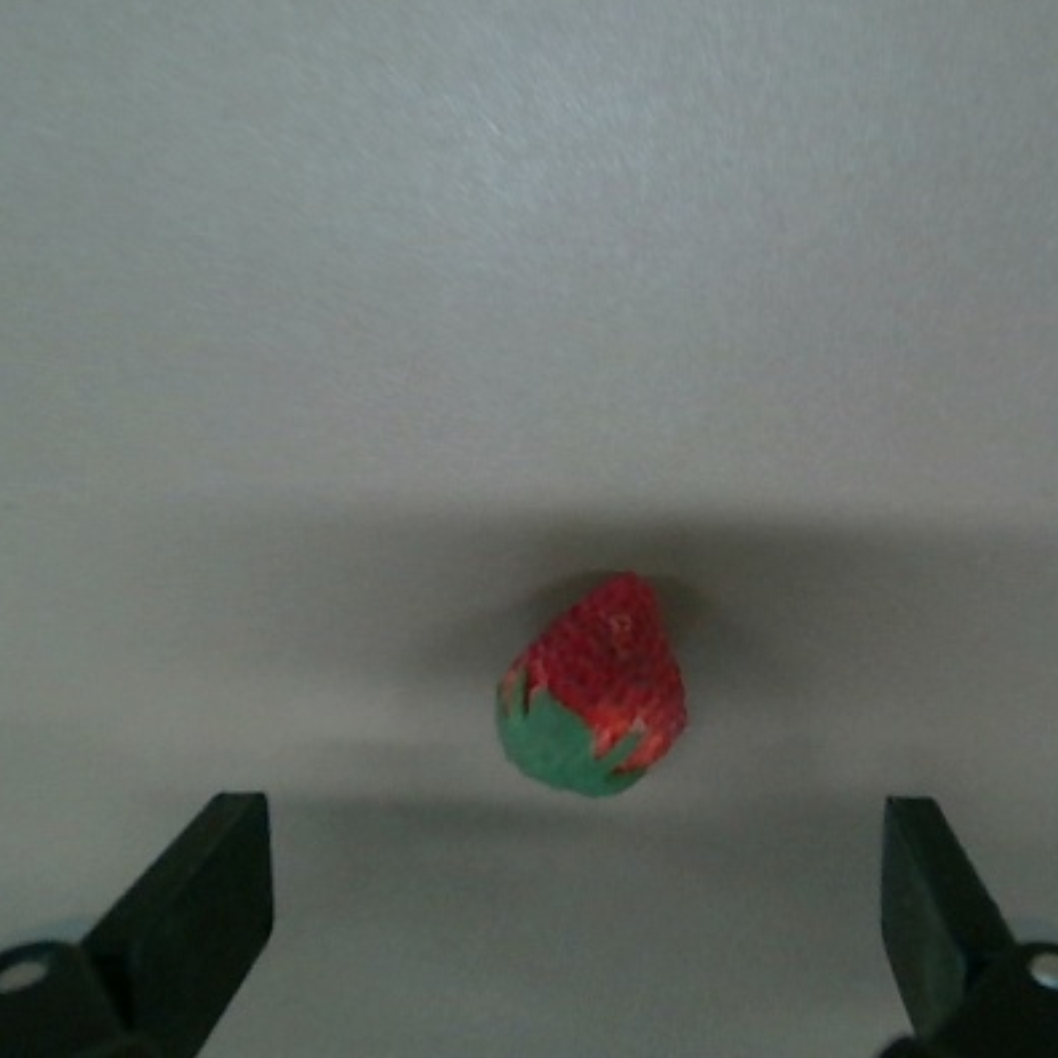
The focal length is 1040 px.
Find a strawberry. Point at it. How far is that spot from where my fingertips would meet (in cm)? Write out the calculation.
Where the fingertips would meet: at (579, 819), depth: about 16.4 cm
Strawberry: at (591, 698), depth: about 16.5 cm
Forward = object depth - fingertip depth = 16.5 - 16.4 = 0.1 cm
Right of the fingertips: about 0.2 cm
Down from the fingertips: about -1.9 cm
Straight-line distance = sqrt(forward^2 + right^2 + down^2) = sqrt(0.1^2 + 0.2^2 + (-1.9)^2) = 1.9 cm
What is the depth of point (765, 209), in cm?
18.3
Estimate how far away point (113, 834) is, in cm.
19.2
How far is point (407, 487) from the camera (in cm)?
18.7
